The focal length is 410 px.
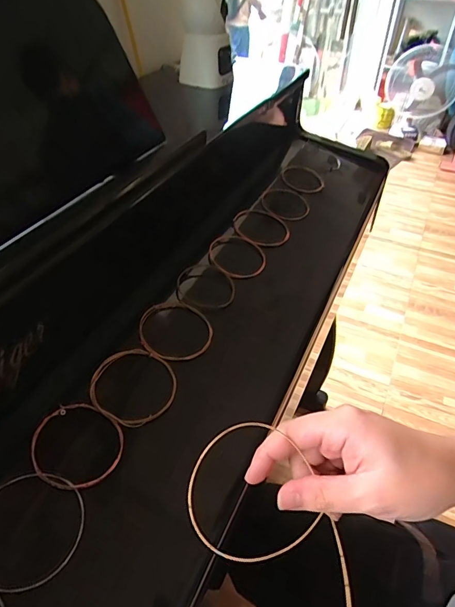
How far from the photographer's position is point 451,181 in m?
1.972

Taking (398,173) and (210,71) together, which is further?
(398,173)

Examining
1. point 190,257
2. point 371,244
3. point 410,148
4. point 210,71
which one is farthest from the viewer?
point 410,148

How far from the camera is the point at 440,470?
0.245 m

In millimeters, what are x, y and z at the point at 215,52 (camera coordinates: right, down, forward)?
(-18, -368, 598)

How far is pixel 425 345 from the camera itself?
4.519 ft

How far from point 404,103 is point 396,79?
0.172m

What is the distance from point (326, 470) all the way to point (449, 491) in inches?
2.93

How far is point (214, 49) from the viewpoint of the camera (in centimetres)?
59.6

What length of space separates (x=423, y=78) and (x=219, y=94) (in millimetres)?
1624

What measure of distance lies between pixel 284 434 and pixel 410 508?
83mm

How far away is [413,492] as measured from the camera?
0.791 ft

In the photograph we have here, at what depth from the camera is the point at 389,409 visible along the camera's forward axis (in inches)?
48.58

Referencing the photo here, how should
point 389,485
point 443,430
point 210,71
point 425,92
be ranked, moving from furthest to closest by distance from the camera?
point 425,92
point 443,430
point 210,71
point 389,485

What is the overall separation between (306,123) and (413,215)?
1.141 meters

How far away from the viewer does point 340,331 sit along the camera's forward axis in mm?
1407

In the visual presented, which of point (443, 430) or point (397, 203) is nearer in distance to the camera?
point (443, 430)

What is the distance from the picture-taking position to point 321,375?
115.1 cm

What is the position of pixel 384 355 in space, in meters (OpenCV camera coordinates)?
(0.520, 0.172, 1.354)

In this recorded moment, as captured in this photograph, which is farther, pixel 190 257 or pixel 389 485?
pixel 190 257

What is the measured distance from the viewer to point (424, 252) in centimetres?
166.6

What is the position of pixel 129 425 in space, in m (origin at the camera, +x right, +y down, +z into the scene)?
(-0.080, 0.099, 0.333)

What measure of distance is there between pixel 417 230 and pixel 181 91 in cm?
140.8
